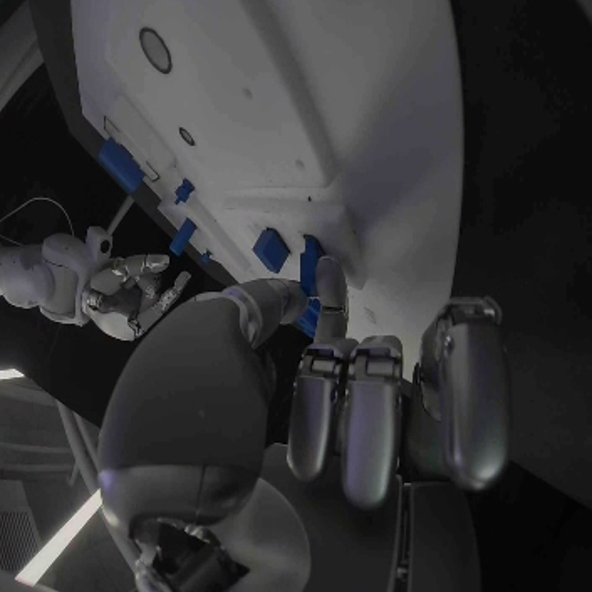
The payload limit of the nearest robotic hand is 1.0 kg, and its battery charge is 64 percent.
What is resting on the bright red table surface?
The table surface is not red but white or light grey, and several blue pieces rest on it.

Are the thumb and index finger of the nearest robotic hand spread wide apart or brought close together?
Brought close together

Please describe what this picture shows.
A robotic hand with metallic fingers reaches towards blue pieces on a pale surface, while a second robotic hand is visible at the left in a dimly lit setting.

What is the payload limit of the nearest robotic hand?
The payload limit of the nearest robotic hand is 1.0 kg.

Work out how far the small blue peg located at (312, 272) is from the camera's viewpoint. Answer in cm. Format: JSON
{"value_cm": 12.9}

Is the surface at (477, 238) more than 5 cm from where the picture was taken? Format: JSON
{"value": true}

